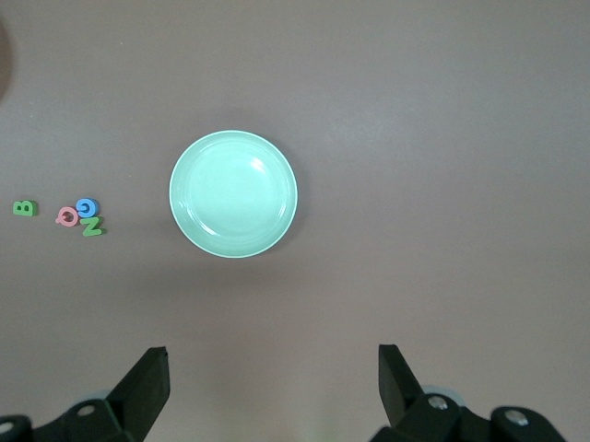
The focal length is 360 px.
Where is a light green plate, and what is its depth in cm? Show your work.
Pixel: (232, 181)
Edges: (170, 194), (297, 194)
Size in pixels = 297 − 170 = 127 px
True size ≈ 19.6 cm
Depth = focal length × true size ÷ size in pixels = 360 × 19.6 ÷ 127 = 55.6 cm
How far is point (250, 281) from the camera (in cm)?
59.8
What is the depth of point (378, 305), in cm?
60.5
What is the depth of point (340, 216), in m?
0.581
